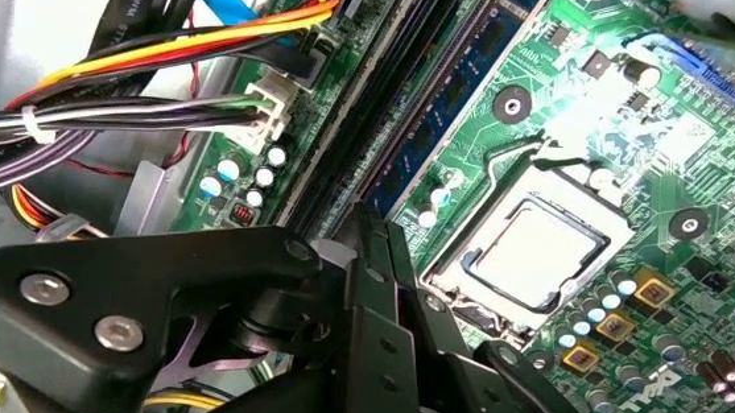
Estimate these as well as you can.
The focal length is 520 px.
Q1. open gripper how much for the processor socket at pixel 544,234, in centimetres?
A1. 5.6 cm

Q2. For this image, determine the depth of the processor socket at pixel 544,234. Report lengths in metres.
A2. 0.180 m

